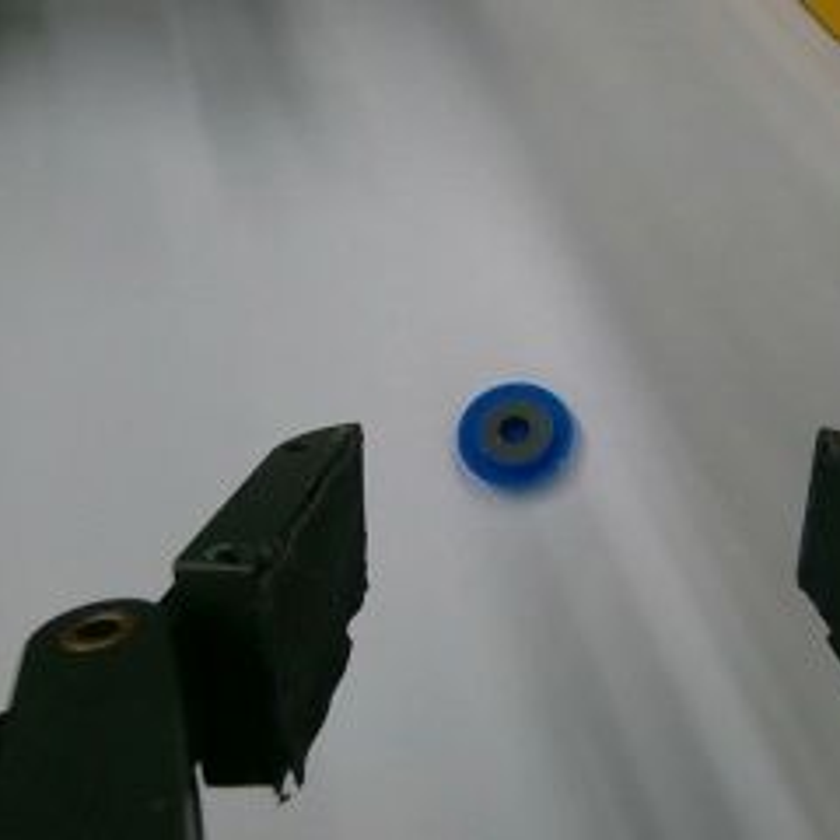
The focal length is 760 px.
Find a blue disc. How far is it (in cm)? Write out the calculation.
Position in the image: (519, 421)
Edge pixels: (460, 435), (572, 435)
Size in pixels = 572 − 460 = 112 px
Actual size ≈ 2.8 cm
Distance = focal length × actual size / size in pixels = 760 × 2.8 / 112 = 19.0 cm
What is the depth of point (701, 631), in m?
0.171
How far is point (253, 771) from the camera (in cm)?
7.2
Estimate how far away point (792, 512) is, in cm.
18.1
